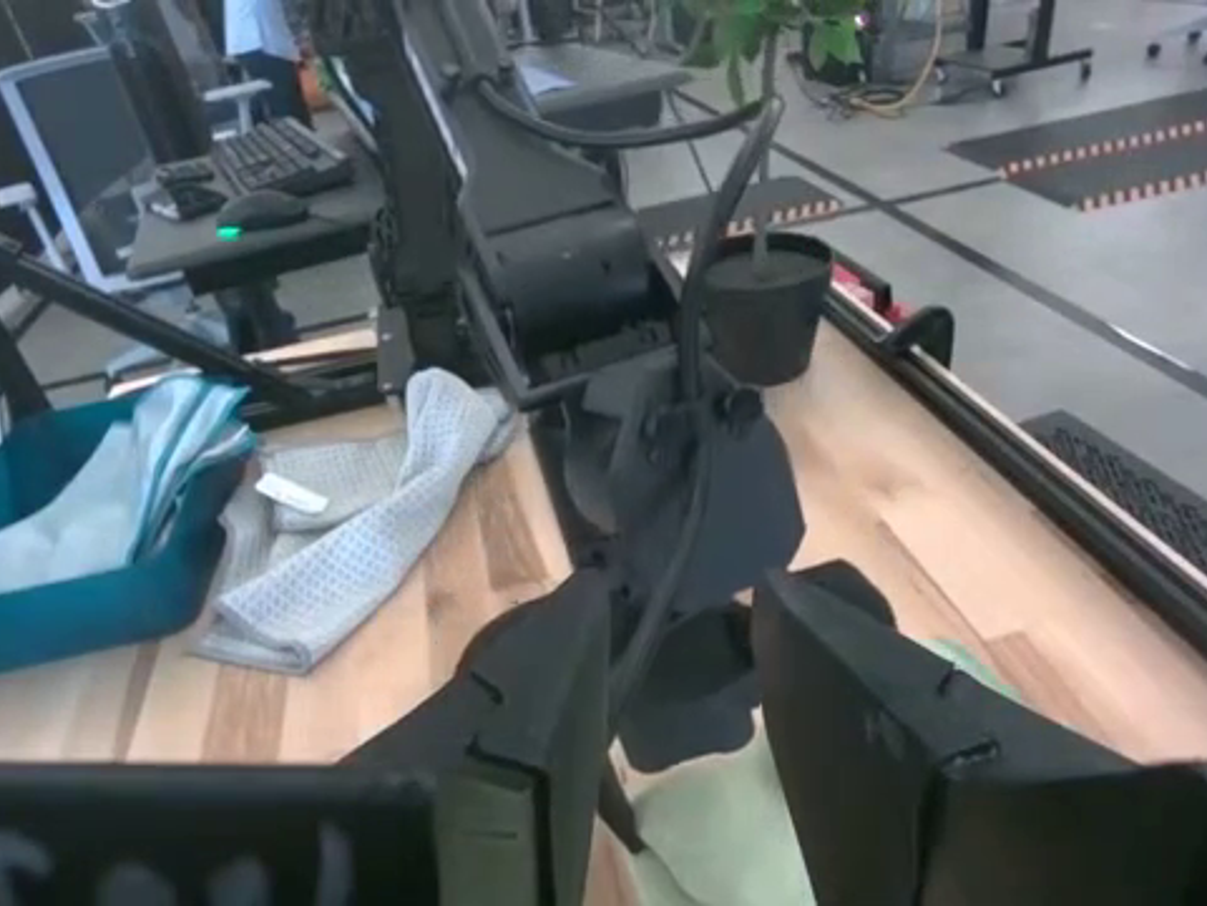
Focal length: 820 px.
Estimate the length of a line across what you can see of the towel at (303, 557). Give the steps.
Real size ≈ 26.1 cm
Edges: (224, 660), (448, 372)
Size in pixels = √((448 - 224)² + (660 - 372)²) = 365 px
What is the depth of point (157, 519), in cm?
55.8
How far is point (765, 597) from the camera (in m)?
0.099
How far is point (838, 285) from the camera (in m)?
0.802
